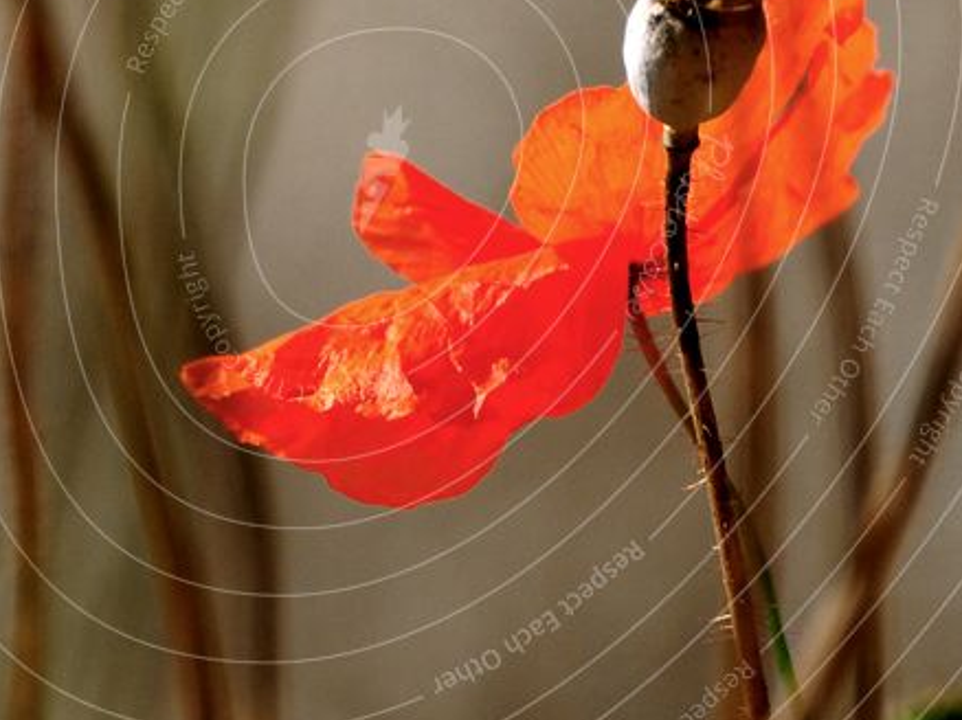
[request] How long is the red poppy flower?
[A] 31 millimetres [B] 60 millimetres
[reply] [B] 60 millimetres
